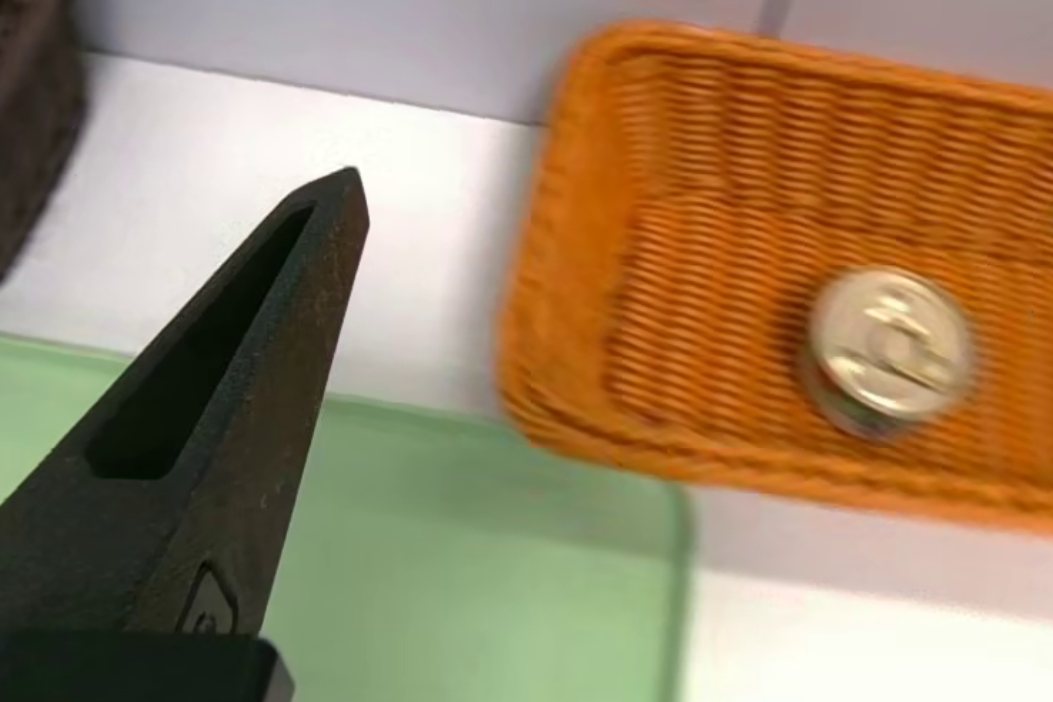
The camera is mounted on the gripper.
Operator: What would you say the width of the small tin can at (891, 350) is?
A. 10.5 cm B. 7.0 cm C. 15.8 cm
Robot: B. 7.0 cm
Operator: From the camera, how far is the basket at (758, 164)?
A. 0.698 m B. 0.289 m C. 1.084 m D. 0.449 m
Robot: D. 0.449 m
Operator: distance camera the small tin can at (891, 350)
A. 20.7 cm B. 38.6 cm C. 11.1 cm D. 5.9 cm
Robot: B. 38.6 cm
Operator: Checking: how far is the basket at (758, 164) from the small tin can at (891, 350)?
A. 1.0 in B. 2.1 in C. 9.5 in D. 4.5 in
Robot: D. 4.5 in
